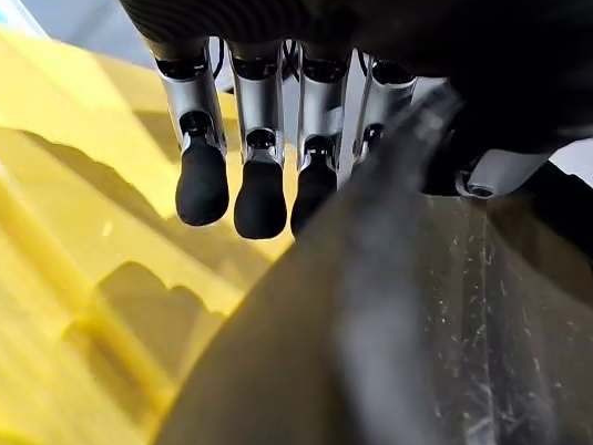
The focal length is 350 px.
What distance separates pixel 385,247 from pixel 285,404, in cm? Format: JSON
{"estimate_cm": 5.7}

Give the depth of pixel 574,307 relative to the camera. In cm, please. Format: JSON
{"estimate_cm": 15.3}

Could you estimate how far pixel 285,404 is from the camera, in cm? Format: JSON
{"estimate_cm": 8.8}

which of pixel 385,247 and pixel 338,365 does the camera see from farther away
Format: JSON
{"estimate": "pixel 385,247"}

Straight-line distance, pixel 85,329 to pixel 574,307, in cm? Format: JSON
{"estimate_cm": 20.3}

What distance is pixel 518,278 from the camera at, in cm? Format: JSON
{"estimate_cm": 15.0}

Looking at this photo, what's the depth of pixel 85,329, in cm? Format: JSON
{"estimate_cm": 13.2}

